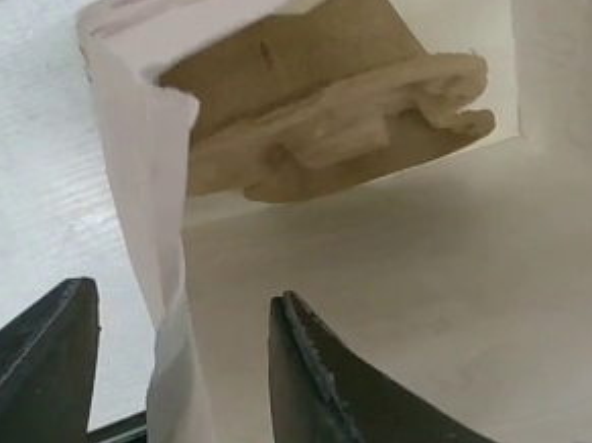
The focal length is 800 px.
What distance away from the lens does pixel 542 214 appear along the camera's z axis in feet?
1.116

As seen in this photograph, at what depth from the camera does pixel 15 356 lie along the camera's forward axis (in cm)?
10.1

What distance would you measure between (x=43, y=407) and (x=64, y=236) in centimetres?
28.3

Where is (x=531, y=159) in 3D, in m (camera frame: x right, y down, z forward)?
(0.114, -0.030, 0.405)

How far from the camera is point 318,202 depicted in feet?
1.292

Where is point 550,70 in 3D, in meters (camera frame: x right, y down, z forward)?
(0.121, -0.073, 0.399)

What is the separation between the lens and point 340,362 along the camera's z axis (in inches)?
4.12

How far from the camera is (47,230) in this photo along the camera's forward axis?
37.2 cm

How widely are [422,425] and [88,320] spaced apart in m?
0.075

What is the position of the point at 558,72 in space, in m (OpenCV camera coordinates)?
(0.123, -0.071, 0.392)

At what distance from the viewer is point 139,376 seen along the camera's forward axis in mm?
408

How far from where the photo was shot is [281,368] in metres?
0.124

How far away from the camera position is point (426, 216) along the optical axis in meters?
0.361

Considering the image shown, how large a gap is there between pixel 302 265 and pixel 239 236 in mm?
47

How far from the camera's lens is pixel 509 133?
425mm
